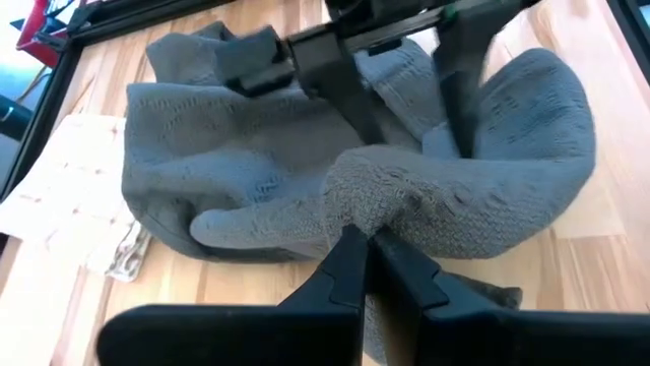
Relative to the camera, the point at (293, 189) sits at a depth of 29.5cm.
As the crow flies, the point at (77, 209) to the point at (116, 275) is 10.5cm.
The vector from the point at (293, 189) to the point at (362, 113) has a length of 14.1cm.
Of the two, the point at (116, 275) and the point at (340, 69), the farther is the point at (116, 275).
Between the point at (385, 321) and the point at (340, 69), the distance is 11.7cm.
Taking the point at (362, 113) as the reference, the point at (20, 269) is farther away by 23.2cm.
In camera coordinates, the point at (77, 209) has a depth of 37.6cm.
